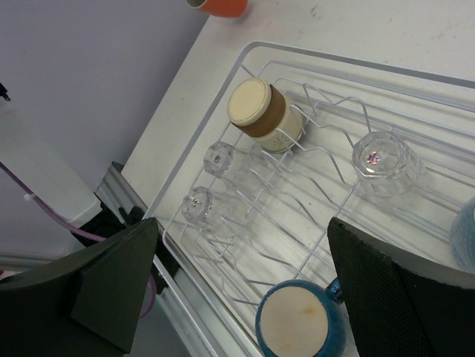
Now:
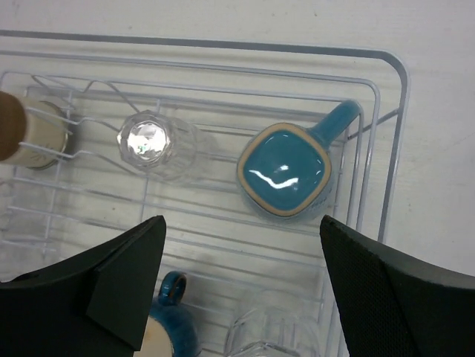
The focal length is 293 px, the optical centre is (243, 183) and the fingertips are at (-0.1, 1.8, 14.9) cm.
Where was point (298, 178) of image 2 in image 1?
out of view
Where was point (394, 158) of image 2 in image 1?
out of view
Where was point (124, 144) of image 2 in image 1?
[358, 153]
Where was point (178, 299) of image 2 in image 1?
[340, 301]
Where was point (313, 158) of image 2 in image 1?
out of view
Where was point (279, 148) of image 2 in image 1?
out of view
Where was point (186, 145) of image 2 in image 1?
[410, 173]
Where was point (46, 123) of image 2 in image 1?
[294, 120]
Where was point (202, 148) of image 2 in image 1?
[420, 182]
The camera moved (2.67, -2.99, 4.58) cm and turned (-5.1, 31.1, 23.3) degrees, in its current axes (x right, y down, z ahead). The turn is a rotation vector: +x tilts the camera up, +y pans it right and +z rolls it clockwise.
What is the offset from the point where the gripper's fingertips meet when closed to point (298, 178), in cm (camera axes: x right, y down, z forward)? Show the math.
Match in image 1: out of view, so can't triangulate
Depth by eye ≈ 16.7 cm
Right of the camera = (x - centre x) · depth / focal length = (298 - 243) · 16.7 / 293 = 3.1 cm
Down from the camera = (y - centre y) · depth / focal length = (178 - 183) · 16.7 / 293 = -0.3 cm
From the fingertips = (right, down, depth) - fingertips = (3.1, -0.3, 16.7) - (-0.1, 1.8, 14.9) = (3.2, -2.1, 1.8) cm
Between the fingers? no
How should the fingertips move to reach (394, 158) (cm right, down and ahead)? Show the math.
Match in image 1: out of view, so can't triangulate
Depth by eye ≈ 17.0 cm
Right of the camera = (x - centre x) · depth / focal length = (394 - 243) · 17.0 / 293 = 8.8 cm
Down from the camera = (y - centre y) · depth / focal length = (158 - 183) · 17.0 / 293 = -1.5 cm
From the fingertips = (right, down, depth) - fingertips = (8.8, -1.5, 17.0) - (-0.1, 1.8, 14.9) = (8.9, -3.3, 2.1) cm
Between the fingers? no
